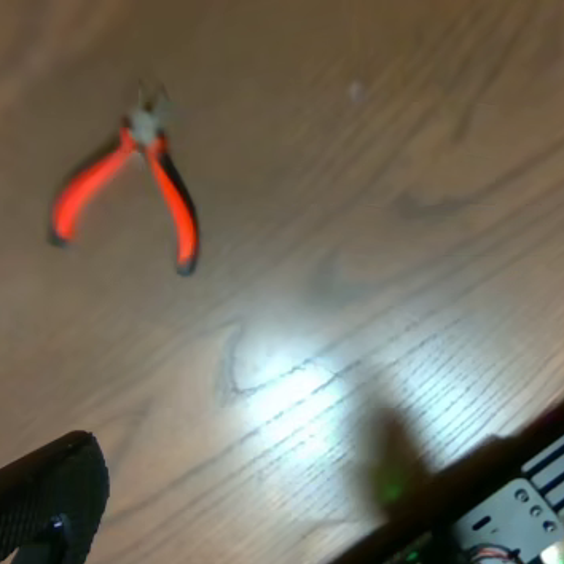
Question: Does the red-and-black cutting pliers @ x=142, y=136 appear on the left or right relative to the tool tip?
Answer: Easy: left.

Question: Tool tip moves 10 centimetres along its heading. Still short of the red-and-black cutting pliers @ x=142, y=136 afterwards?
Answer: Yes.

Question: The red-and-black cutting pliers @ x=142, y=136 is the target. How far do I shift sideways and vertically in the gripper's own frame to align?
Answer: Go 11.6 centimetres left and 2.5 centimetres up.

